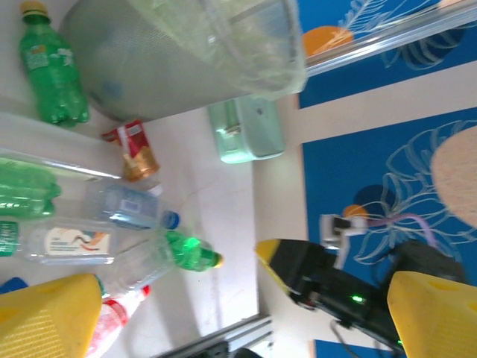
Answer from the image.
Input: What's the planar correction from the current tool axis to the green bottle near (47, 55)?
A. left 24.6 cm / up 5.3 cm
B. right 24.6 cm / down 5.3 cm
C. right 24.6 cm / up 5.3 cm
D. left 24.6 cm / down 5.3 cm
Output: A.
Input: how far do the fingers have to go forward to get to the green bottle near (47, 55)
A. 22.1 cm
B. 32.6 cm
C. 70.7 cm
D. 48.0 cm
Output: B.
